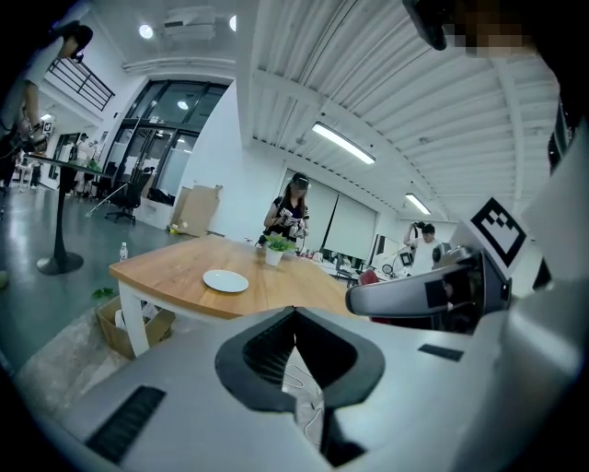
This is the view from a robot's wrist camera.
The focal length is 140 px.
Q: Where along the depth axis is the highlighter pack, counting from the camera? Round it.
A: I don't see any highlighter pack in this image.
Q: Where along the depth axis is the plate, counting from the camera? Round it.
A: about 0.5 meters
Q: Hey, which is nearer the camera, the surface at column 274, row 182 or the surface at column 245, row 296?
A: the surface at column 245, row 296
